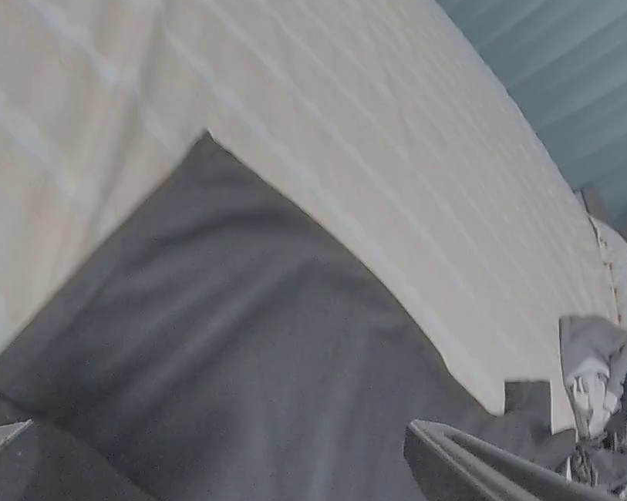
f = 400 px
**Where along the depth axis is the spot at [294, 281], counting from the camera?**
25.4 centimeters from the camera.

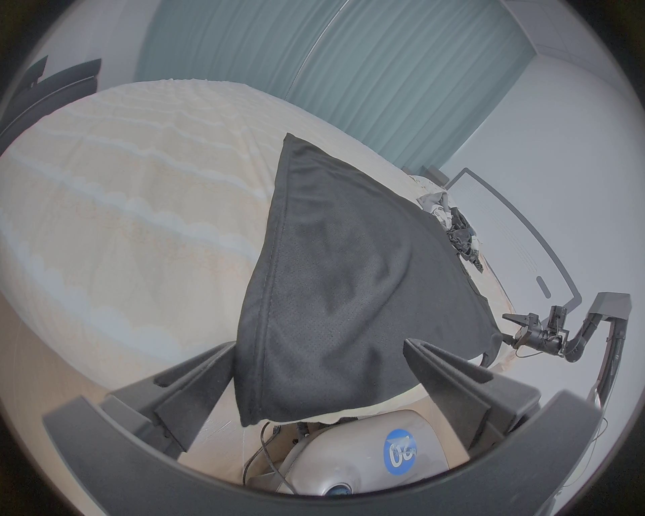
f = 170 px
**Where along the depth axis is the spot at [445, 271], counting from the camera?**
31.3 centimeters from the camera.

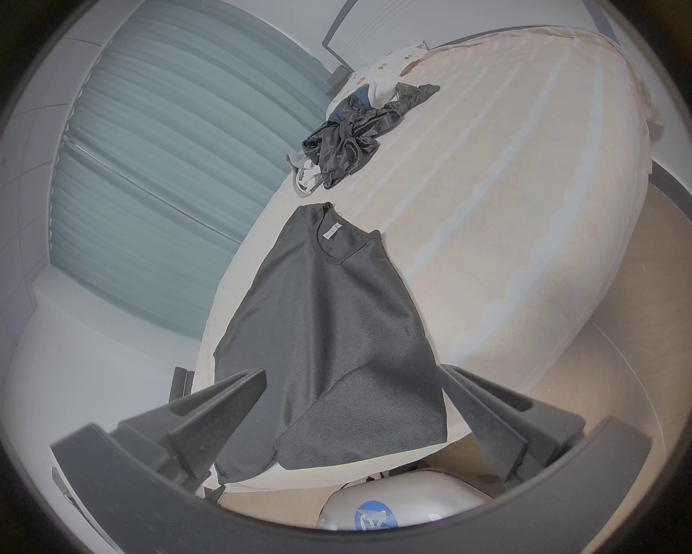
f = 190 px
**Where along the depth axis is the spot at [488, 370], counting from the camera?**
9.4 centimeters from the camera.

